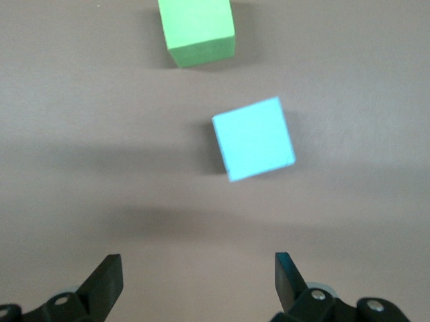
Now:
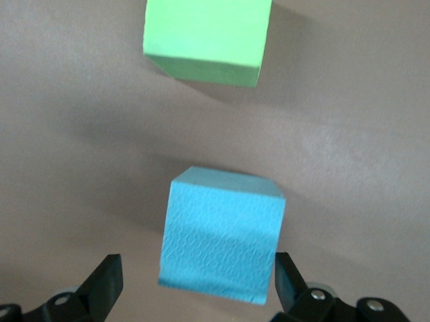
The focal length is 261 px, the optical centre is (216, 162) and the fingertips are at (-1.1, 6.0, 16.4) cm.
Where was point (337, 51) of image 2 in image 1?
[276, 18]
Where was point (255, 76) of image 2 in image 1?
[232, 45]
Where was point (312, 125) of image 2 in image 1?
[277, 68]
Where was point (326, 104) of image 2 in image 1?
[281, 52]
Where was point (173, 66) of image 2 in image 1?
[183, 55]
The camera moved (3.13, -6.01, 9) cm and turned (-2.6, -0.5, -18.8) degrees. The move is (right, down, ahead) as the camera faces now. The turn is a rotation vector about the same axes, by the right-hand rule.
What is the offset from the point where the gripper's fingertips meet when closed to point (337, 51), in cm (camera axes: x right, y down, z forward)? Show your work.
In image 1: (276, 18)
Lens distortion: small
Corrected for the turn = (276, 18) rotated by (2.6, 0.5, 18.8) degrees = (326, 30)
Parallax in y = 30 − 51 = -21 px
Pixels from centre = 30 − 162 = -132 px
Depth = (focal length × move down − pixels from centre × move ahead) / parallax = (261 × (-6.01) − (-132) × 9) / (-21) = (-1568.61 − (-1188)) / (-21) = -380.61 / (-21) = 18.1 cm
Right of the camera = (x − centre x) × depth / focal length = (337 − 216) × 18.1 / 261 = 8.4 cm
Down from the camera = (y − centre y) × depth / focal length = (51 − 162) × 18.1 / 261 = -7.7 cm
Offset = (right, down, depth) − fingertips = (8.4, -7.7, 18.1) − (-1.1, 6.0, 16.4) = (9.5, -13.7, 1.7) cm
Would closing now pinch that exact spot? no
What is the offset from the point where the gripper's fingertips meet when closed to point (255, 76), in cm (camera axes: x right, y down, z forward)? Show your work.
In image 1: (232, 45)
Lens distortion: small
Corrected for the turn = (232, 45) rotated by (2.6, 0.5, 18.8) degrees = (274, 43)
Parallax in y = 43 − 76 = -33 px
Pixels from centre = 43 − 162 = -119 px
Depth = (focal length × move down − pixels from centre × move ahead) / parallax = (261 × (-6.01) − (-119) × 9) / (-33) = (-1568.61 − (-1071)) / (-33) = -497.61 / (-33) = 15.1 cm
Right of the camera = (x − centre x) × depth / focal length = (255 − 216) × 15.1 / 261 = 2.3 cm
Down from the camera = (y − centre y) × depth / focal length = (76 − 162) × 15.1 / 261 = -5.0 cm
Offset = (right, down, depth) − fingertips = (2.3, -5.0, 15.1) − (-1.1, 6.0, 16.4) = (3.4, -11.0, -1.3) cm
Would closing now pinch that exact spot? no
